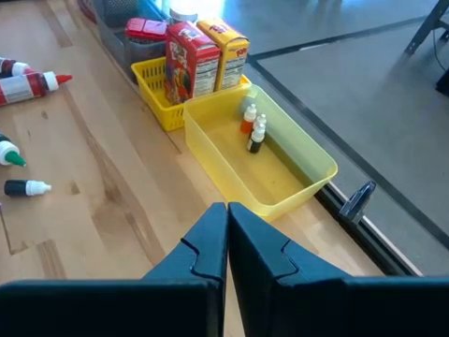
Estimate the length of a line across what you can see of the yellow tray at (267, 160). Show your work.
Real span ≈ 14.0 cm
Edges: (215, 185), (286, 113)
Apparent span = √((286 - 215)² + (185 - 113)²) = 101 px
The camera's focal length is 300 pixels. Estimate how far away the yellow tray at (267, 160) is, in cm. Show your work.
Depth = focal length · real span / apparent span = 300 · 14.0 / 101 = 41.6 cm
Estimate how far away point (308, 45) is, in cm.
237.3
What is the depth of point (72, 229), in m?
0.341
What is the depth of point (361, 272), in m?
0.353
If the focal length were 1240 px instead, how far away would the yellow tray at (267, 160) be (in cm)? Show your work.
Depth = focal length · real span / apparent span = 1240 · 14.0 / 101 = 171.9 cm
